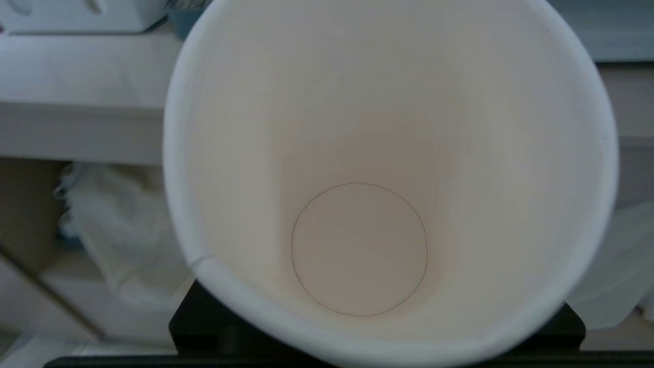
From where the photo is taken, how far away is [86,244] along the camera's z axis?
0.773 meters

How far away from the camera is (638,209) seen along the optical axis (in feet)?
1.843

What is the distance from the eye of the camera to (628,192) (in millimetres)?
410

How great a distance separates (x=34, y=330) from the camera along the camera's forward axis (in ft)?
3.490

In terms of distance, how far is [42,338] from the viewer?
1.094 m

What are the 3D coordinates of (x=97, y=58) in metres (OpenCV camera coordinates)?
(-0.372, -0.202, 0.536)

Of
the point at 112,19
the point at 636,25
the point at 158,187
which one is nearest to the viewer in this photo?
the point at 636,25

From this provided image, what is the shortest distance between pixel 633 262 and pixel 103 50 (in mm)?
1017

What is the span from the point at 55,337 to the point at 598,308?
60.15 inches

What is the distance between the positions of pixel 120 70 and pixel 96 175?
393 millimetres

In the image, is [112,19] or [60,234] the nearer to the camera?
[112,19]

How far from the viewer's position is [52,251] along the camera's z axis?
2.776 ft

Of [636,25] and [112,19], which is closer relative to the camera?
[636,25]

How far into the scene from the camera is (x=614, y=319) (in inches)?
27.00

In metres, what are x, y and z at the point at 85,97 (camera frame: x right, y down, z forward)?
(-0.320, -0.112, 0.436)

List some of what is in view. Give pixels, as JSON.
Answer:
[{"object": "cup", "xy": [388, 168]}]

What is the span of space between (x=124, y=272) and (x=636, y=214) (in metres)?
1.046

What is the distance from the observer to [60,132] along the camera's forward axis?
1.511 feet
